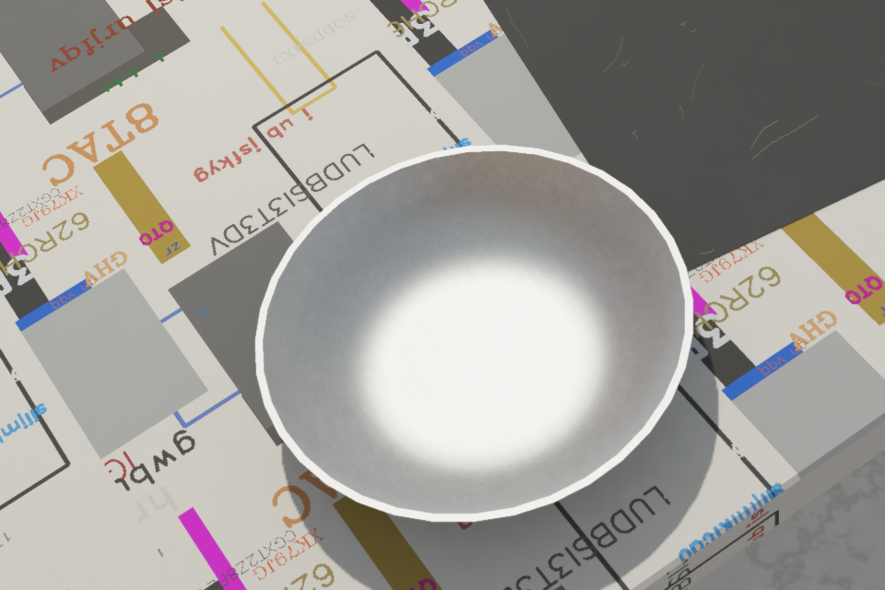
Q1. camera to the spot at pixel 517,416 distance pls
Report lengths in inches.
A1. about 28.2 in

Q2. Calculate the distance from the spot at pixel 91,414 to the bowl at pixel 474,333. Report lengths in inches.
A2. about 6.5 in

Q3. Let me check the distance from the spot at pixel 412,182 to the spot at pixel 525,234. Report lengths in inches.
A3. about 2.1 in

Q4. What's the distance to the bowl at pixel 474,333 from the camera position in inches?
A4. about 29.2 in

Q5. Give me the range from the camera to the spot at pixel 590,386. Report lengths in inches.
A5. about 28.3 in

Q6. Along the viewing direction, how far away is the spot at pixel 350,451 in inches?
A6. about 27.9 in

Q7. does the spot at pixel 525,234 exceed 23 in in distance from the camera
A7. yes

Q8. How far is the spot at pixel 517,416 located from the spot at pixel 590,386 in inches?
A8. about 1.2 in

